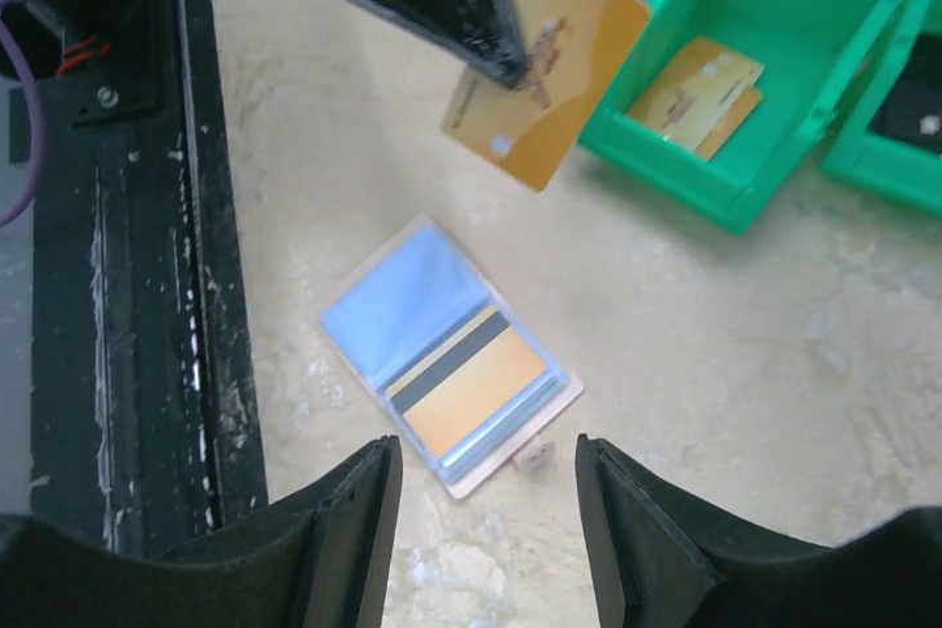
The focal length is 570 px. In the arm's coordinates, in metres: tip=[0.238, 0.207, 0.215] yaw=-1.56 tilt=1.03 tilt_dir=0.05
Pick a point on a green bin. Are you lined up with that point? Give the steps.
Green bin: at (665, 177)
Where the gripper would land if lowered vertically: (512, 477)
Gap right in the image ≈ 0.098 m
Gap up in the image ≈ 0.176 m
Image right, in the arm's axes = (cos(yaw), sin(yaw)) = (cos(-1.56), sin(-1.56)) = (0.011, -1.000)
Image up, in the arm's axes = (-sin(yaw), cos(yaw)) = (1.000, 0.011)
Move = gap right × image right + gap up × image up = 0.098 × (0.011, -1.000) + 0.176 × (1.000, 0.011) = (0.177, -0.096) m
New position = tip + move = (0.238, 0.207) + (0.177, -0.096) = (0.415, 0.111) m
Length of the move = √(0.177² + (-0.096)²) = 0.201 m
Lined up (within 0.02 m)? 0.201 ≥ 0.02, so no
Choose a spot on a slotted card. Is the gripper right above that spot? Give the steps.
Slotted card: at (475, 380)
Where the gripper would land if lowered vertically: (512, 477)
Gap right in the image ≈ -0.020 m
Gap up in the image ≈ 0.056 m
Image right, in the arm's axes = (cos(yaw), sin(yaw)) = (cos(-1.56), sin(-1.56)) = (0.011, -1.000)
Image up, in the arm's axes = (-sin(yaw), cos(yaw)) = (1.000, 0.011)
Move = gap right × image right + gap up × image up = -0.020 × (0.011, -1.000) + 0.056 × (1.000, 0.011) = (0.056, 0.021) m
New position = tip + move = (0.238, 0.207) + (0.056, 0.021) = (0.294, 0.228) m
Length of the move = √(0.056² + 0.021²) = 0.060 m
Lined up (within 0.02 m)? 0.060 ≥ 0.02, so no
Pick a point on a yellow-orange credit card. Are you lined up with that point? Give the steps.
Yellow-orange credit card: at (560, 105)
Where the gripper would land if lowered vertically: (512, 477)
Gap right in the image ≈ 0.026 m
Gap up in the image ≈ 0.136 m
Image right, in the arm's axes = (cos(yaw), sin(yaw)) = (cos(-1.56), sin(-1.56)) = (0.011, -1.000)
Image up, in the arm's axes = (-sin(yaw), cos(yaw)) = (1.000, 0.011)
Move = gap right × image right + gap up × image up = 0.026 × (0.011, -1.000) + 0.136 × (1.000, 0.011) = (0.136, -0.025) m
New position = tip + move = (0.238, 0.207) + (0.136, -0.025) = (0.374, 0.182) m
Length of the move = √(0.136² + (-0.025)²) = 0.138 m
Lined up (within 0.02 m)? 0.138 ≥ 0.02, so no
